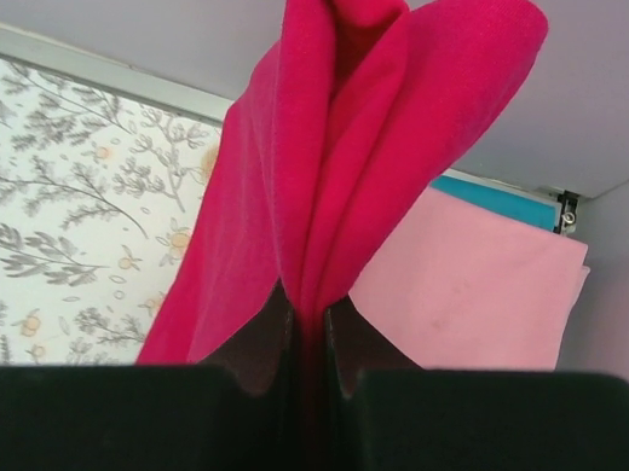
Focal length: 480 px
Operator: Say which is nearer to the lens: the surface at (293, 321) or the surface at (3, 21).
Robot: the surface at (293, 321)
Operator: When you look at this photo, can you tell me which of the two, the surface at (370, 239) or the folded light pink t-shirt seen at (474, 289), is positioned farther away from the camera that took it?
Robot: the folded light pink t-shirt seen at (474, 289)
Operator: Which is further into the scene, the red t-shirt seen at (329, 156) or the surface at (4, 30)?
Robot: the surface at (4, 30)
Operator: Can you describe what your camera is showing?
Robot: My dark gripper is at a bunched, bright pink-red cloth, with a leafy floral-patterned surface on the left and folded pale fabric on the right, beside a plain grey surface.
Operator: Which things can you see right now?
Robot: Bright pink-red cloth, folded light pink fabric, something blue, a floral-patterned surface, dark gripper fingers
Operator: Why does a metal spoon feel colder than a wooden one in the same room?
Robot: Metal conducts heat away from your hand faster than wood does, so it feels colder even at the same temperature.
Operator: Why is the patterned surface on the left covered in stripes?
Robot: It isn't striped; it has a print of leafy sprigs and small flowers on a white background.
